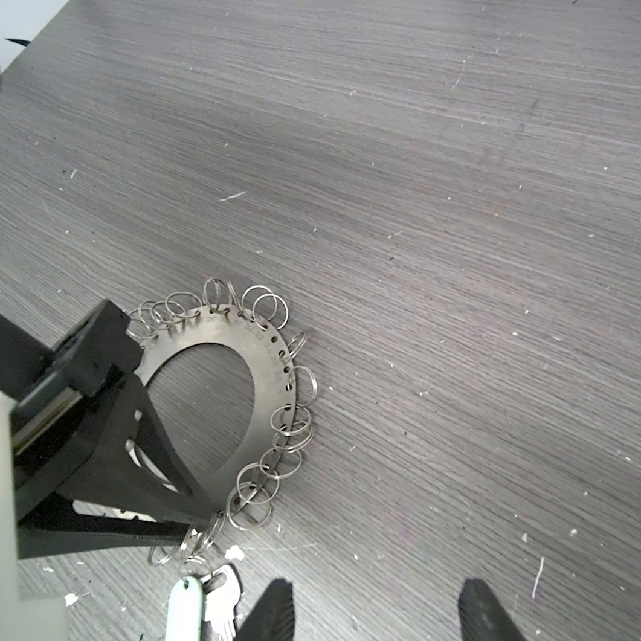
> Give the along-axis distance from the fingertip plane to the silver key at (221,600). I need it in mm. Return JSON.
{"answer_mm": 76}
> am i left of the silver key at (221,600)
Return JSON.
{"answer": false}
